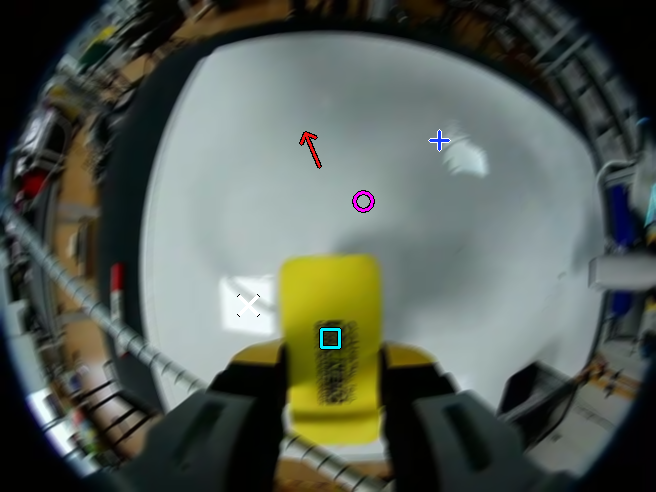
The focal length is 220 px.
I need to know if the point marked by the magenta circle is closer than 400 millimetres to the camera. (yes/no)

yes

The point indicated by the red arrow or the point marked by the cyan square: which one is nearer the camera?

the point marked by the cyan square

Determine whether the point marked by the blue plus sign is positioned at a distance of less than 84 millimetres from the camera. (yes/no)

no

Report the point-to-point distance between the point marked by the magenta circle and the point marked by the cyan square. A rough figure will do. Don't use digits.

one hundred twenty-four millimetres

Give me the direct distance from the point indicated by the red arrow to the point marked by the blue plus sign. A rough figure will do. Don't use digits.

one hundred thirty-five millimetres

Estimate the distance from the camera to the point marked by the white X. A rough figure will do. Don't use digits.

one hundred eighty millimetres

